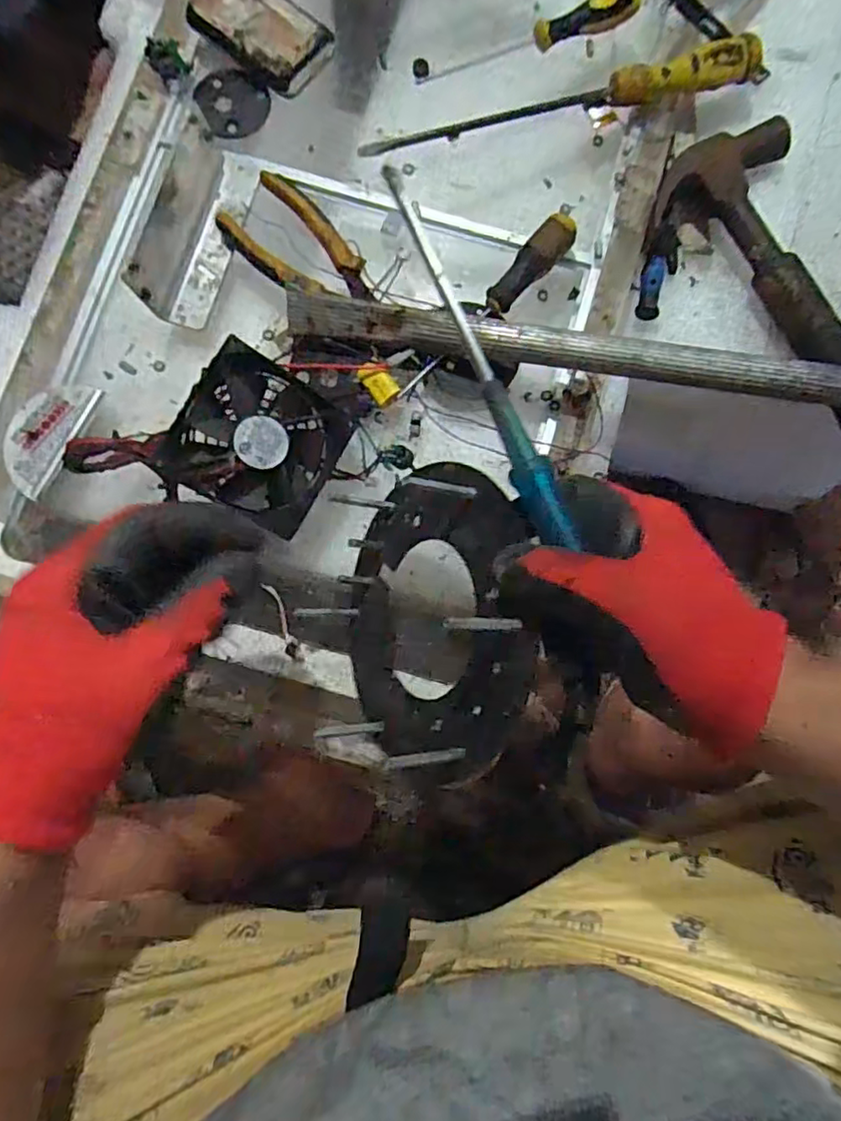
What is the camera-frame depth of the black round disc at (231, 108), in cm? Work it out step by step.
Opposite edges: (192, 98), (271, 98)
True size across the view ≈ 5.9 cm
Apparent size = 271 − 192 = 79 px
Focal length ≈ 620 px
Depth = focal length × true size ÷ apparent size = 620 × 5.9 ÷ 79 = 46.3 cm
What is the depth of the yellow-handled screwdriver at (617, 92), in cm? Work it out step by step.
Opposite edges: (363, 145), (765, 65)
True size across the view ≈ 30.2 cm
Apparent size = √((765 − 363)² + (145 − 65)²) = 410 px
Depth = focal length × true size ÷ apparent size = 620 × 30.2 ÷ 410 = 45.7 cm
